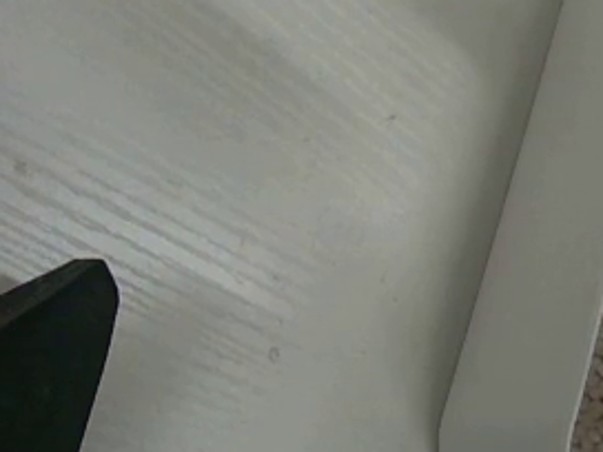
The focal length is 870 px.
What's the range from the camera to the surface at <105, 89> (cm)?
Roughly 18.0 centimetres
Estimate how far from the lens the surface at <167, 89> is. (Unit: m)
Roughly 0.188 metres
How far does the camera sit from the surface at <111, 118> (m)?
Roughly 0.180 metres
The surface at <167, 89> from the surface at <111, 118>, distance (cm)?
Roughly 1.4 centimetres
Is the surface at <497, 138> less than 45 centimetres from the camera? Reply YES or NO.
YES
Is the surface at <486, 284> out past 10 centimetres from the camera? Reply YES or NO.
YES
